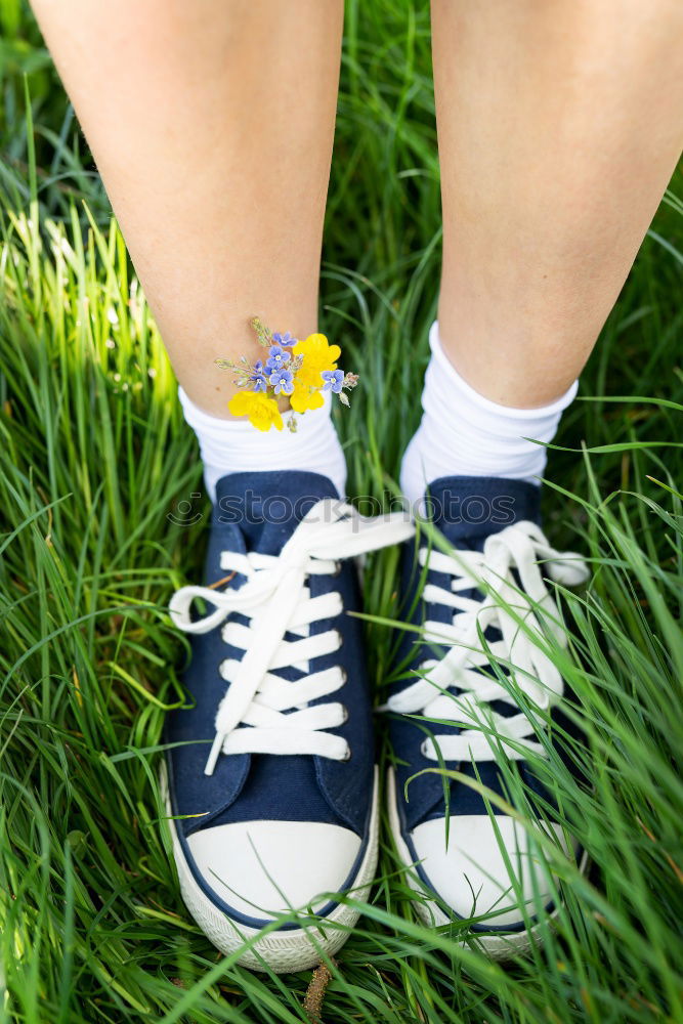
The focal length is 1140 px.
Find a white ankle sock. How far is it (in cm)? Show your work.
Pixel: (474, 431)
Endpoints: (419, 429), (554, 435)
Apparent size = sqrt((554 - 419)^2 + (435 - 429)^2) = 135 px
True size ≈ 6.7 cm
Distance = focal length * true size / apparent size = 1140 * 6.7 / 135 = 56.6 cm
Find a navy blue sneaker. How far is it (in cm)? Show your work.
Pixel: (276, 722)
Endpoints: (268, 964), (285, 472)
Apparent size = sqrt((285 - 268)^2 + (964 - 472)^2) = 492 px
True size ≈ 23.8 cm
Distance = focal length * true size / apparent size = 1140 * 23.8 / 492 = 55.1 cm
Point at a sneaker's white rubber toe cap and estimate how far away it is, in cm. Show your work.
Pixel: (273, 864)
Endpoints: (196, 866), (353, 862)
Apparent size = sqrt((353 - 196)^2 + (866 - 862)^2) = 157 px
True size ≈ 7.2 cm
Distance = focal length * true size / apparent size = 1140 * 7.2 / 157 = 52.3 cm
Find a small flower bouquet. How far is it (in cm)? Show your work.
Pixel: (286, 377)
Endpoints: (230, 398), (355, 374)
Apparent size = sqrt((355 - 230)^2 + (398 - 374)^2) = 127 px
True size ≈ 5.8 cm
Distance = focal length * true size / apparent size = 1140 * 5.8 / 127 = 52.1 cm
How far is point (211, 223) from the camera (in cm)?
46.2
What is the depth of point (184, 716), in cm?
58.0
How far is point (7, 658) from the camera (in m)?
0.556
